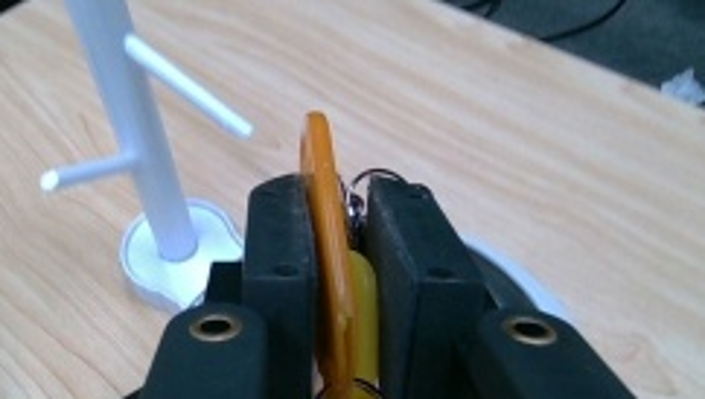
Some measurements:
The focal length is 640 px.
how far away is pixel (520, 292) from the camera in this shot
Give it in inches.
6.8 in
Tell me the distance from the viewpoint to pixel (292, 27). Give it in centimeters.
44.2 cm
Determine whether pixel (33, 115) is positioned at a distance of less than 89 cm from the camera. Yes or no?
yes
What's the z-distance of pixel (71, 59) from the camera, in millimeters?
428 mm
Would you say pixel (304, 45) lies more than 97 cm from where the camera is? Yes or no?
no
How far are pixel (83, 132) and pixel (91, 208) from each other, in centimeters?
6.5 cm
